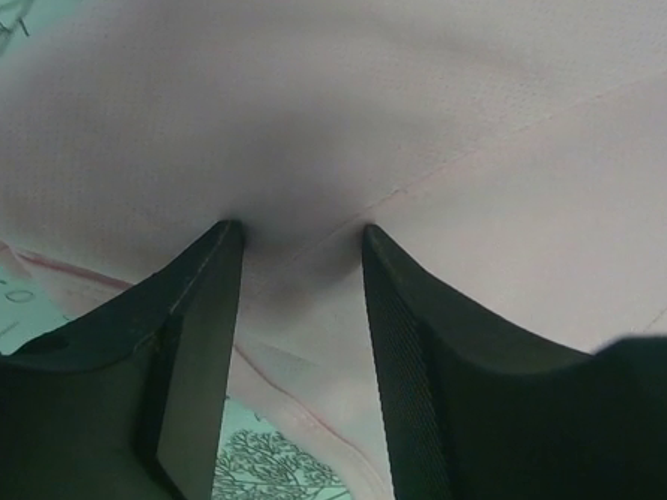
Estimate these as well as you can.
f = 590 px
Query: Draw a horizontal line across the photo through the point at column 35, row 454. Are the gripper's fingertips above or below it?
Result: Above
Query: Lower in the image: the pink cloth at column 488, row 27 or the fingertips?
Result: The fingertips
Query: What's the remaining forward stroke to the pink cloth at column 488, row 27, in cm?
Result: Approx. 2.4 centimetres
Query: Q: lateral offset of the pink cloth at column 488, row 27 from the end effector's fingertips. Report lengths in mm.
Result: Right by 42 millimetres
